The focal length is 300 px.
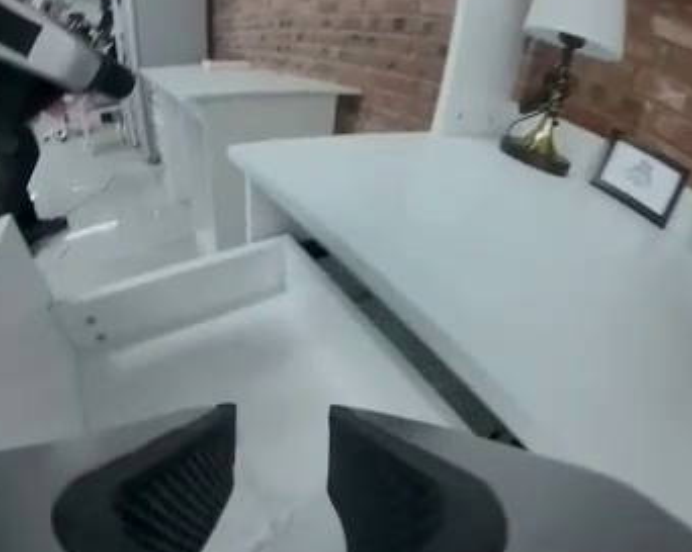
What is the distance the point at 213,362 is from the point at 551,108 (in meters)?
0.630

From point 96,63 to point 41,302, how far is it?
0.248 m

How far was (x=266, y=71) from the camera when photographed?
48.92 inches

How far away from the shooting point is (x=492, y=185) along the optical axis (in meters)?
0.343

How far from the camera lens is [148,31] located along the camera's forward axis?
139.5 cm

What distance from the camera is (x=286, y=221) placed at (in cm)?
40.0

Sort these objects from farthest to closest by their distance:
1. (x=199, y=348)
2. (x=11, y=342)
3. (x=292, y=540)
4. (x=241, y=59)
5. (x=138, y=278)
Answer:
(x=241, y=59), (x=199, y=348), (x=138, y=278), (x=292, y=540), (x=11, y=342)

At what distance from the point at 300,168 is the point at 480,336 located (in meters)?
0.212

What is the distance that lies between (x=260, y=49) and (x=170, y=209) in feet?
3.339

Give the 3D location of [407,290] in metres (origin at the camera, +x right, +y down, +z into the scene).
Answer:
(0.034, 0.008, 0.171)

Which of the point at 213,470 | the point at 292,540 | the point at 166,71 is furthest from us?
the point at 166,71

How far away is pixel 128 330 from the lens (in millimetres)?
301

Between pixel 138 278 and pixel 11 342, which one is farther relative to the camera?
pixel 138 278

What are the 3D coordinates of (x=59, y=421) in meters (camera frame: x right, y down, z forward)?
(-0.243, 0.135, 0.182)

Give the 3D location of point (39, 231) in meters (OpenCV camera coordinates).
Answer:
(-1.606, -0.223, 1.111)

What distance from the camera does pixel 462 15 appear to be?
37.5cm

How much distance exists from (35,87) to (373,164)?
0.307m

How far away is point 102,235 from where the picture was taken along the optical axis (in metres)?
1.239

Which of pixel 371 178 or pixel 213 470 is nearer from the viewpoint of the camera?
pixel 213 470

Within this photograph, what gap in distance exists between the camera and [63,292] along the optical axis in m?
0.950

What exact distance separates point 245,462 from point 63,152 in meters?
3.185

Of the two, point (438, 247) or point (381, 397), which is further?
point (381, 397)

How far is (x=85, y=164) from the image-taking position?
1.764 meters
